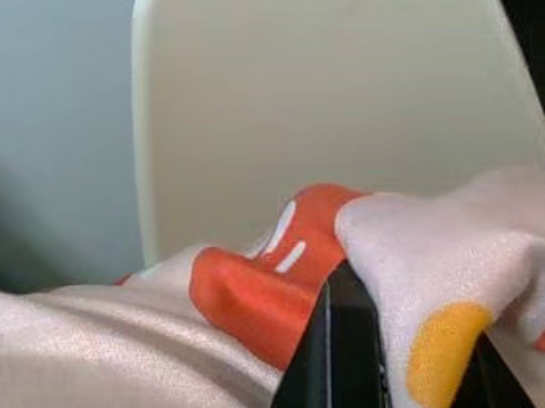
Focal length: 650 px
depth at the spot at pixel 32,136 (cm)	83.7
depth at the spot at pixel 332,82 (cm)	43.4
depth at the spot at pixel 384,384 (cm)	7.3
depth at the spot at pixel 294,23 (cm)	41.8
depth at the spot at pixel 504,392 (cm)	7.2
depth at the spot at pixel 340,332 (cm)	7.8
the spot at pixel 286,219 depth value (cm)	13.2
